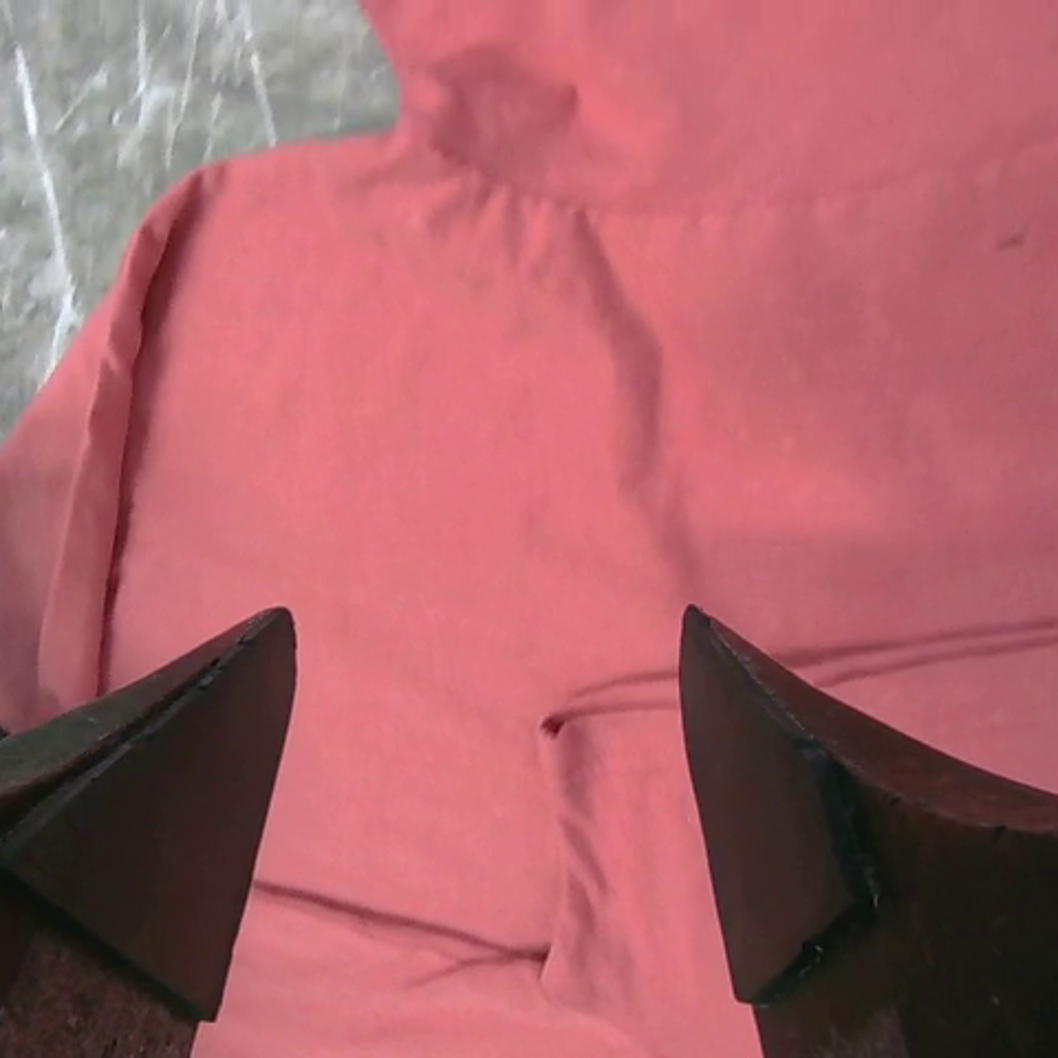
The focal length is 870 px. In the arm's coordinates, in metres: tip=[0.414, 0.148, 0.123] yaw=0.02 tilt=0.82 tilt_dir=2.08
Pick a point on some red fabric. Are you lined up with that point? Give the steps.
Red fabric: at (783, 318)
Where the gripper would land if lowered straight down: (669, 532)
Gap right in the image ≈ 0.028 m
Gap up in the image ≈ 0.057 m
Image right, in the arm's axes = (cos(yaw), sin(yaw)) = (cos(0.02), sin(0.02)) = (1.000, 0.020)
Image up, in the arm's axes = (-sin(yaw), cos(yaw)) = (-0.020, 1.000)
Move = gap right · image right + gap up · image up = 0.028 · (1.000, 0.020) + 0.057 · (-0.020, 1.000) = (0.027, 0.058) m
Target = tip + move = (0.414, 0.148) + (0.027, 0.058) = (0.441, 0.206) m
Distance to move = √(0.027² + 0.058²) = 0.064 m
Lined up (within 0.02 m)? 0.064 ≥ 0.02, so no
